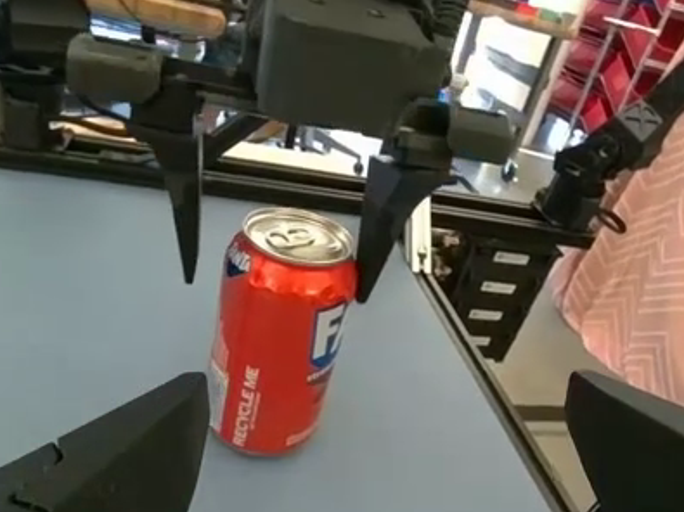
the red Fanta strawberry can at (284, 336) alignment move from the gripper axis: Left 1.3 in; down 1.9 in
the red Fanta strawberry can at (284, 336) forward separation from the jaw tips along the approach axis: 5.6 in
